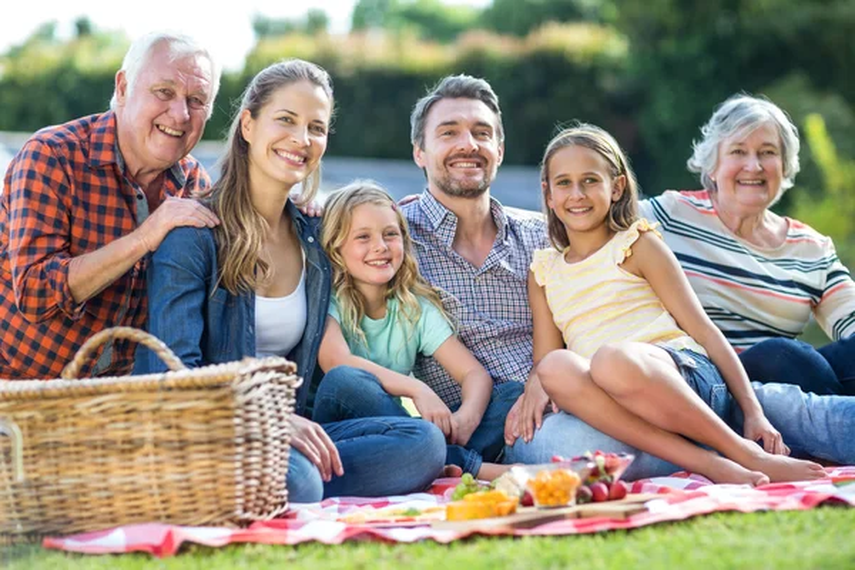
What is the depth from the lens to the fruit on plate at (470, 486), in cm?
382.0
